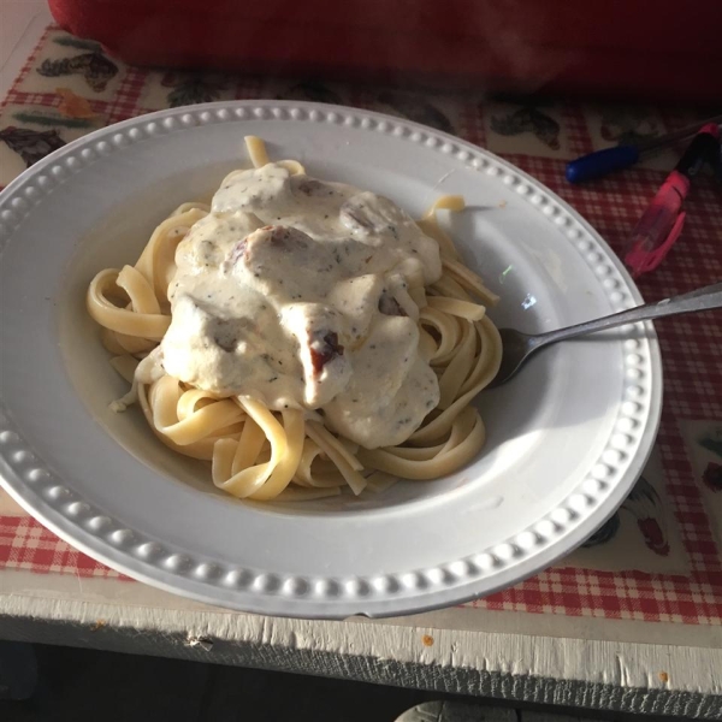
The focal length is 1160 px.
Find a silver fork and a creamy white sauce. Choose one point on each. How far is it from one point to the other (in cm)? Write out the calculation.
Silver fork: pixel (631, 315), depth ~ 46.4 cm
Creamy white sauce: pixel (305, 303), depth ~ 44.2 cm
Gap in the image plane ~ 12.9 cm
Depth gap = 46.4 - 44.2 = 2.2 cm
Straight-line distance = sqrt(gap in the image plane**2 + depth gap**2) = sqrt(12.9**2 + 2.2**2) = 13.1 cm
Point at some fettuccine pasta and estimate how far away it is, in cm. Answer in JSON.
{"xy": [303, 336], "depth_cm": 43.1}
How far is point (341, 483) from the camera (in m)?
0.453
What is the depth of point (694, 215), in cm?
59.6
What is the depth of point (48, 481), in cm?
38.7
